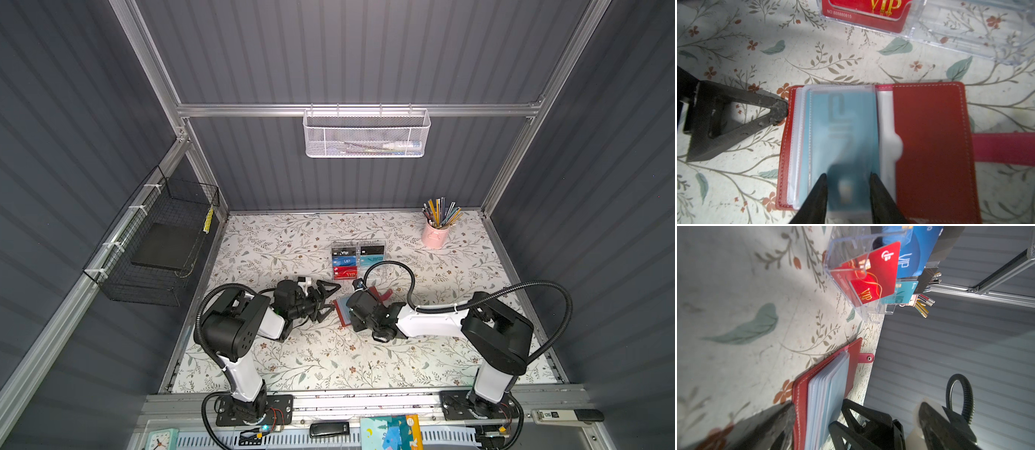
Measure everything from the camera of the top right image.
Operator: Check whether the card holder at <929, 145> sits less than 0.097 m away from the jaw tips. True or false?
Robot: true
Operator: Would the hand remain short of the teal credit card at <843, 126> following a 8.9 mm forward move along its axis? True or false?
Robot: true
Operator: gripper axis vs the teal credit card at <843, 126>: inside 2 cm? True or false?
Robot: false
